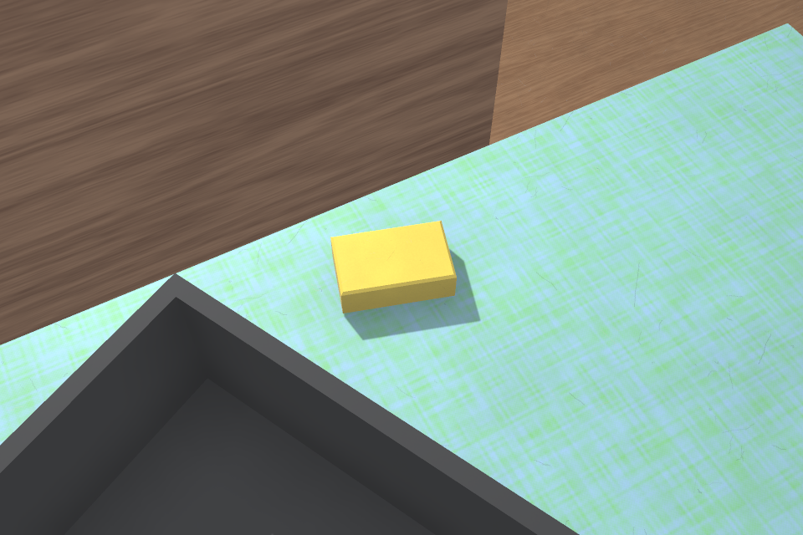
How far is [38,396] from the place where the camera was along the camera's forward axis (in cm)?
41.3

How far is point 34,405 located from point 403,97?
0.599 meters

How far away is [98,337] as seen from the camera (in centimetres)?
43.1

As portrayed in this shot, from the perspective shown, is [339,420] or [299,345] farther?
[299,345]

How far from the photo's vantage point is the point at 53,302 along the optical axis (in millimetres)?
906

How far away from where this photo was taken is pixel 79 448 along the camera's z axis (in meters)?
0.350

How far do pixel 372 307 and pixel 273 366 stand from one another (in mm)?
102

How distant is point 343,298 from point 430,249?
5.0 centimetres

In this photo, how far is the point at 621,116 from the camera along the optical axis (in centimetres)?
51.5

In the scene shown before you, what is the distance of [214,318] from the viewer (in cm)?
35.0

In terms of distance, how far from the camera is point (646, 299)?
444 mm

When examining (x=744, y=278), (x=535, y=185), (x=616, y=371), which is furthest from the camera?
(x=535, y=185)

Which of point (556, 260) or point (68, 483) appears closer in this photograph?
point (68, 483)

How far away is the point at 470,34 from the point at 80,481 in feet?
2.181

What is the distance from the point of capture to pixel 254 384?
37.6cm

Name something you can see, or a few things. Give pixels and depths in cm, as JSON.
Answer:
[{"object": "block", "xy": [393, 267], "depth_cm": 43.2}]

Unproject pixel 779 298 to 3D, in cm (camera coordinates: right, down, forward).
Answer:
(19.0, 1.5, 44.5)

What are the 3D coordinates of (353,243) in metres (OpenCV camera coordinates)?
(-0.024, -0.012, 0.440)
